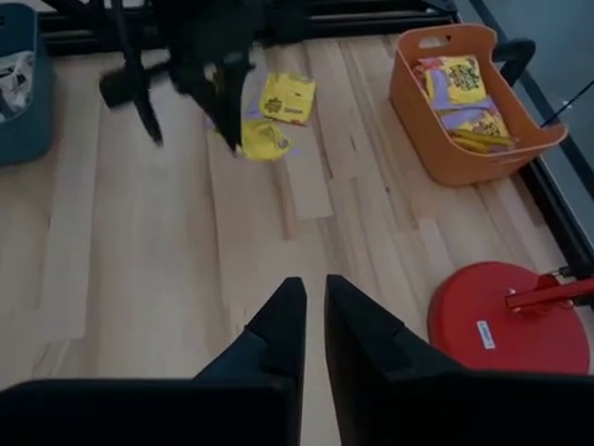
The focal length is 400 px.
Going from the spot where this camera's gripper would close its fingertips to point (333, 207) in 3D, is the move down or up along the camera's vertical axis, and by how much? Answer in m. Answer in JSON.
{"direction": "up", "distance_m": 0.037}

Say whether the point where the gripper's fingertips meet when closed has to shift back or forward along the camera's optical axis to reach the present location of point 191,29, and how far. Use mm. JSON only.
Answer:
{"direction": "forward", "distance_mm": 186}

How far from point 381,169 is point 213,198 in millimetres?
212

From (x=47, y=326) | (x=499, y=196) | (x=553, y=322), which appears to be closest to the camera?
(x=47, y=326)

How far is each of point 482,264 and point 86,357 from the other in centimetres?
40.9

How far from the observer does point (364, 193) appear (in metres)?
0.490

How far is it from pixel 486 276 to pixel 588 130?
1.766 meters

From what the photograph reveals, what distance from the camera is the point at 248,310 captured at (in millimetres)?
406

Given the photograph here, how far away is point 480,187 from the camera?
0.513 meters

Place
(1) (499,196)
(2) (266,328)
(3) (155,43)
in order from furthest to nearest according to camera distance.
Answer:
(3) (155,43), (1) (499,196), (2) (266,328)

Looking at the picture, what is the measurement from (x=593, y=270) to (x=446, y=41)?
35.4 cm

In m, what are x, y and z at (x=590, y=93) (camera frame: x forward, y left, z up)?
(1.905, -1.320, 0.583)

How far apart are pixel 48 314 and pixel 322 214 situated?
1.010 feet

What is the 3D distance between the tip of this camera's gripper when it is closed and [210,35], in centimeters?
25.8

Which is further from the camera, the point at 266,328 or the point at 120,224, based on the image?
the point at 120,224

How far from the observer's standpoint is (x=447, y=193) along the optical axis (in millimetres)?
502

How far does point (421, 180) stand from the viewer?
50.9 centimetres

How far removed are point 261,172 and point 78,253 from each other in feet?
0.743

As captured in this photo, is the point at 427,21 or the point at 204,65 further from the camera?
the point at 427,21

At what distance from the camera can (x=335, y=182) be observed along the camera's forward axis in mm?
493

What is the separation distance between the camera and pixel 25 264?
40.1 cm

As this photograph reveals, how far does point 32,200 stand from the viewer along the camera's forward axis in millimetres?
437

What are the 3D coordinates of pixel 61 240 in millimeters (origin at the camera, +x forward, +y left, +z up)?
(418, 258, -20)

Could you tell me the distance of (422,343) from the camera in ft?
0.229

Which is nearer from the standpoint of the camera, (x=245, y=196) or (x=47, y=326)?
(x=47, y=326)

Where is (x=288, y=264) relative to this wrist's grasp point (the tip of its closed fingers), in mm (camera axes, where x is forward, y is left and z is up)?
(326, 12, -26)

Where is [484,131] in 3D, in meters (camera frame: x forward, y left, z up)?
(0.522, -0.234, 0.114)
